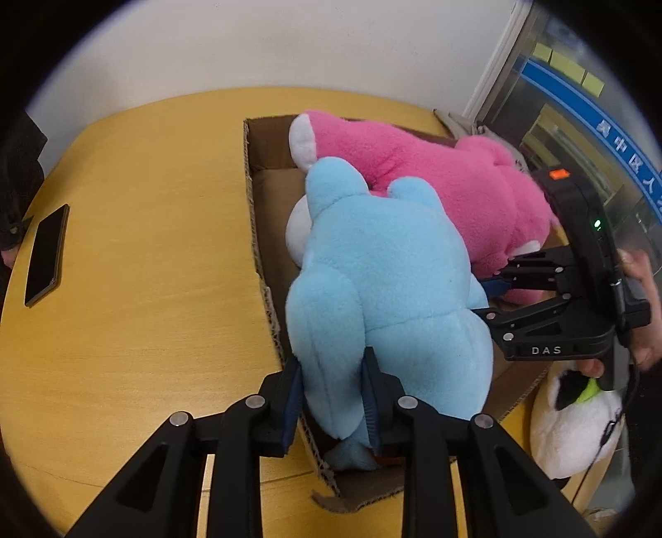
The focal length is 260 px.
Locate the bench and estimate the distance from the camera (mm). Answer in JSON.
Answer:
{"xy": [145, 248], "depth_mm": 235}

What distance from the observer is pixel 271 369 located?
207 mm

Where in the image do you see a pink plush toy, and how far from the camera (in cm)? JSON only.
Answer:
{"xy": [435, 166], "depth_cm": 22.1}

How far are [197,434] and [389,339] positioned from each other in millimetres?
99

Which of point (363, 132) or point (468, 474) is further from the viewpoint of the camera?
point (363, 132)

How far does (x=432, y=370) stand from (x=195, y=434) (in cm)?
11.2

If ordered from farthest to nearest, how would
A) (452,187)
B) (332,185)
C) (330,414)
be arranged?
(452,187), (332,185), (330,414)

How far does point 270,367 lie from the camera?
0.684 feet

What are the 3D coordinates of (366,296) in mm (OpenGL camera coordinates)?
(18, -5, -125)

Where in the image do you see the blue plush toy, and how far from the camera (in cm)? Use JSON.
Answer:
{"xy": [385, 282], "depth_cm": 12.7}

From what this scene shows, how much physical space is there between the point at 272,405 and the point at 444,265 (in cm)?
11.5

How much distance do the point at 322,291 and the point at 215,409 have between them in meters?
0.15

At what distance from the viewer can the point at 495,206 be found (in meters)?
0.23

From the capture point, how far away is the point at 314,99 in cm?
53.3

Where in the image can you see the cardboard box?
(253, 182)

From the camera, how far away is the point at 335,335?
0.11 meters

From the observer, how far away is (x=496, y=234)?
23.5 centimetres

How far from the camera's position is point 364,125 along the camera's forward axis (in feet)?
0.68

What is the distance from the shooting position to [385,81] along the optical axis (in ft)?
1.97

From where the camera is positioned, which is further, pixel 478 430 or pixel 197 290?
pixel 197 290

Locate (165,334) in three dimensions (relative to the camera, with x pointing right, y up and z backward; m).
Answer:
(-0.155, -0.044, -0.199)
